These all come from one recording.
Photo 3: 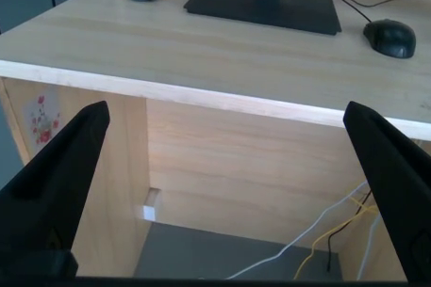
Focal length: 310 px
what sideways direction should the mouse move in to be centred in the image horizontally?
Left.
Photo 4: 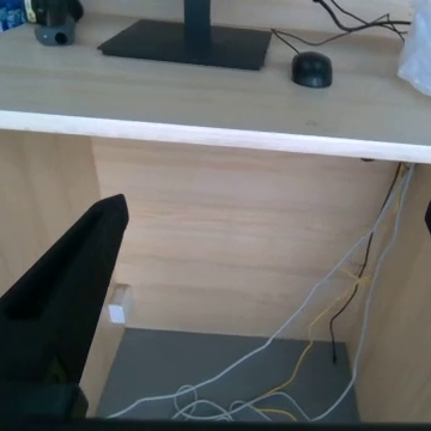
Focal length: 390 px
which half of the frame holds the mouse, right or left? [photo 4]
Right.
